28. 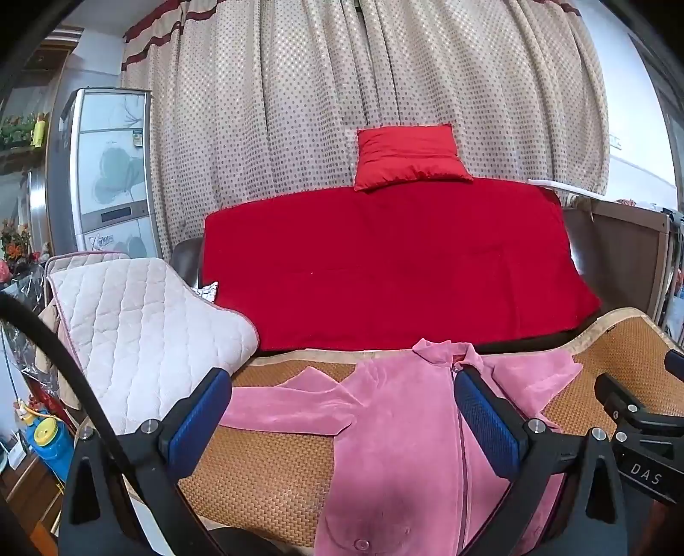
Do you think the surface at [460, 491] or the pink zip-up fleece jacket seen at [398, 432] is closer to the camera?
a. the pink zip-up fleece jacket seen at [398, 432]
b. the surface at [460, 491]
b
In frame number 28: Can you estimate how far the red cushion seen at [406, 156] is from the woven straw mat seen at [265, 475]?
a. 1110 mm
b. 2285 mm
a
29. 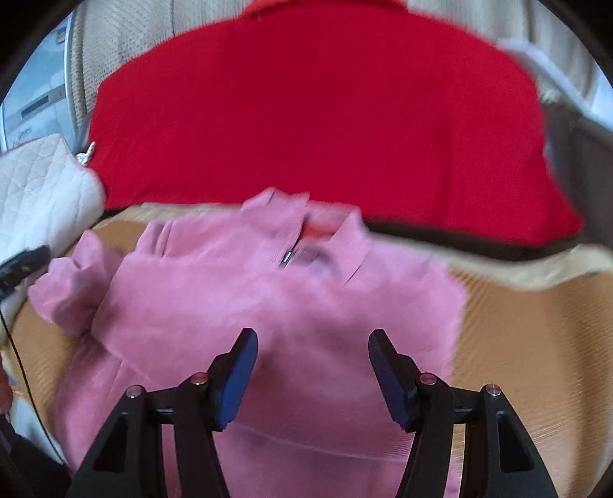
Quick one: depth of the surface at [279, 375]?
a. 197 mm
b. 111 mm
a
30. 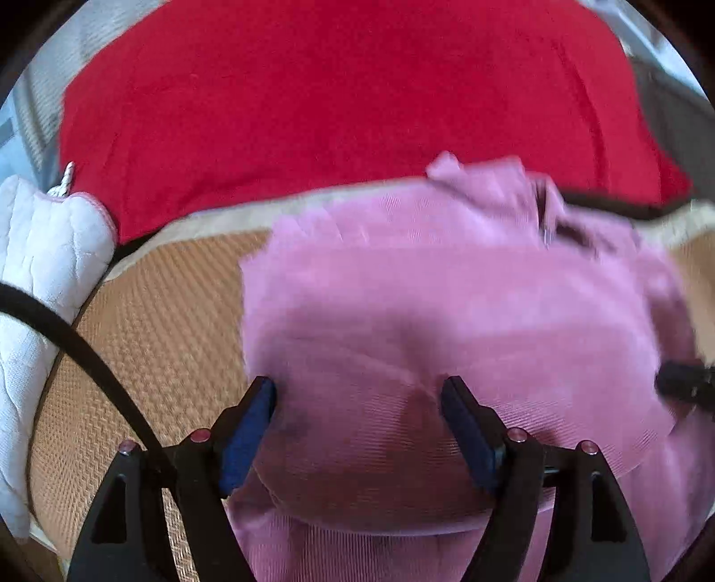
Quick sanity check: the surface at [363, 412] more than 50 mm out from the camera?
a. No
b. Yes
b
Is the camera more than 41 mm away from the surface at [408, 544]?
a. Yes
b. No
a
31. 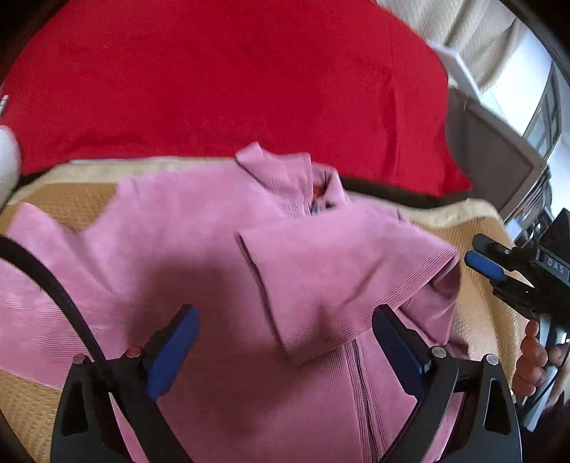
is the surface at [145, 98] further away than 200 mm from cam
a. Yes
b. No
a
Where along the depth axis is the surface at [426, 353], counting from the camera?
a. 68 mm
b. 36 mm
a
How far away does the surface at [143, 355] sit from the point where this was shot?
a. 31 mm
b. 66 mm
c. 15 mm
b
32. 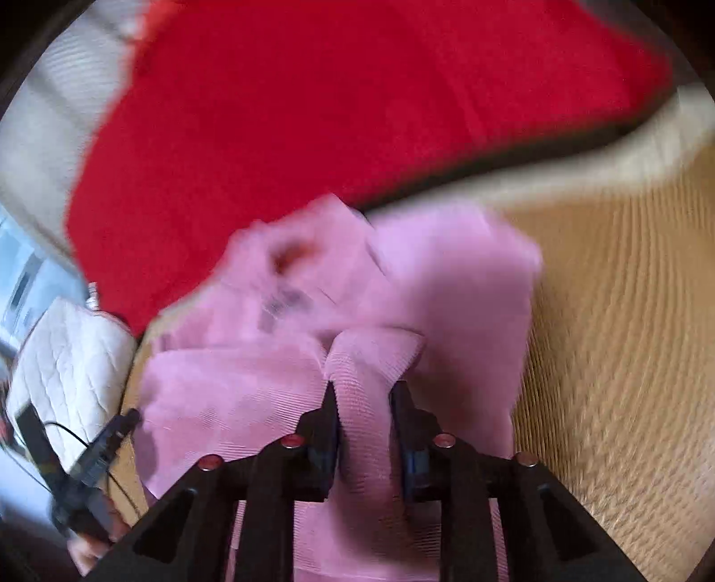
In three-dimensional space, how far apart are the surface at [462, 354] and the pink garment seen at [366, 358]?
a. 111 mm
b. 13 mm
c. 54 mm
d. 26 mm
c
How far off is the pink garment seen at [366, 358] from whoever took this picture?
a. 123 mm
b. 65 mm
a
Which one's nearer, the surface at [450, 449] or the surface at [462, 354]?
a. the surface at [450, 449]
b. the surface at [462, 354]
a
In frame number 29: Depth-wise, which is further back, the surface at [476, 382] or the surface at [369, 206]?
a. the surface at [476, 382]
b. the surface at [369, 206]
b
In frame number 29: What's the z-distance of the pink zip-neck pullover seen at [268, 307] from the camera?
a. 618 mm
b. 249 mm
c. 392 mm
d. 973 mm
b
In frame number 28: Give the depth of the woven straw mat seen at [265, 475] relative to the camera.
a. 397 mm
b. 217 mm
a
